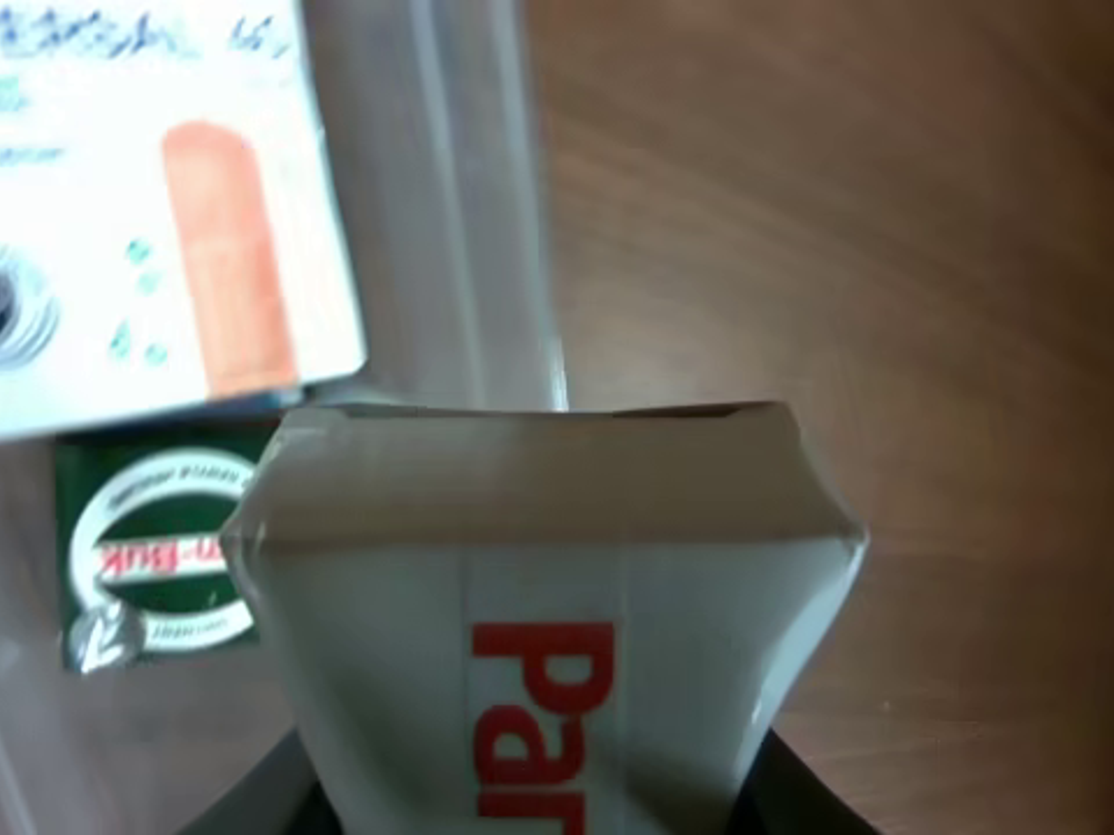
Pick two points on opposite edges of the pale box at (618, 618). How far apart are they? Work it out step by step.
Physical size ≈ 4.5 cm
Endpoints: (259, 623), (835, 616)
Apparent size = √((835 − 259)² + (623 − 616)²) = 576 px
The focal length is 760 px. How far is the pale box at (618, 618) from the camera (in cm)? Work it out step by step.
Distance from the camera = focal length × physical size / apparent size = 760 × 4.5 / 576 = 5.9 cm
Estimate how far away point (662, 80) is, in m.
0.29
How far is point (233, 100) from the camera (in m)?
0.14
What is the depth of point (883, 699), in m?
0.43
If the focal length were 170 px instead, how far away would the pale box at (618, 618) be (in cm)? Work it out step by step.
Distance from the camera = focal length × physical size / apparent size = 170 × 4.5 / 576 = 1.3 cm
